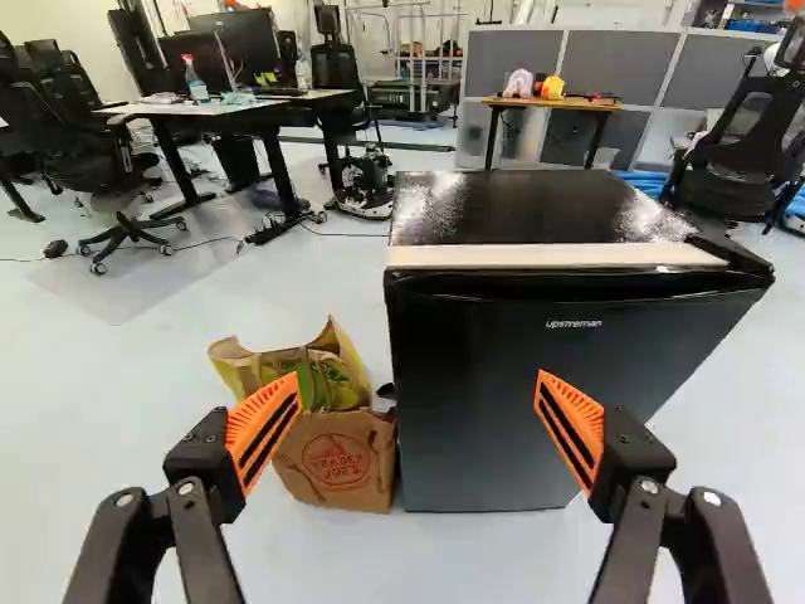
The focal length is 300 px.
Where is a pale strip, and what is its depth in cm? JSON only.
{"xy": [554, 256], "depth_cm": 36.3}
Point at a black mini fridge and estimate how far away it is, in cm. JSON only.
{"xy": [516, 366], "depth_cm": 41.8}
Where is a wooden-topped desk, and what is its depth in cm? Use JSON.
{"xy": [577, 103], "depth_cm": 217.2}
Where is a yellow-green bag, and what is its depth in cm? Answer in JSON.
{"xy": [272, 366], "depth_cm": 95.4}
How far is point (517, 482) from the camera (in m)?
0.700
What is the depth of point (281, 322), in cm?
140.5
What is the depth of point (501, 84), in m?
2.510
